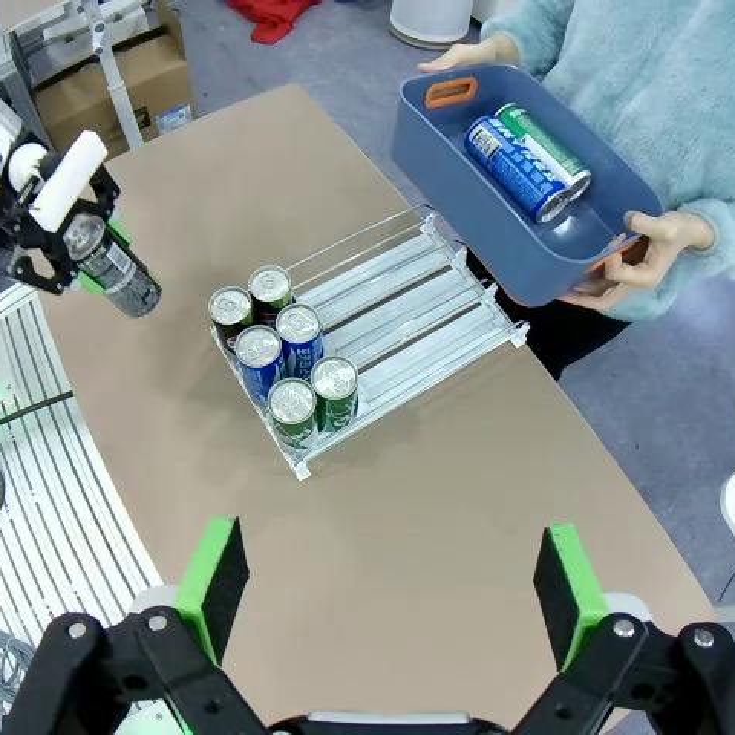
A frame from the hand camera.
(1) Identify the one closer to the camera: the green can at (547, 149) or the rack at (401, 307). Use a full sentence.
Solution: Weighing the green can at (547, 149) against the rack at (401, 307) for camera distance, the nearer is the green can.
(2) How much is the width of the blue beverage can at (258, 343)? (Unit: centimeters) Use a full sentence.
Solution: The width of the blue beverage can at (258, 343) is 4.8 cm.
(3) At what distance from the camera does the blue beverage can at (258, 343) appear? (Unit: centimeters) Use a full sentence.
Solution: The photo places the blue beverage can at (258, 343) at a depth of 59.8 cm.
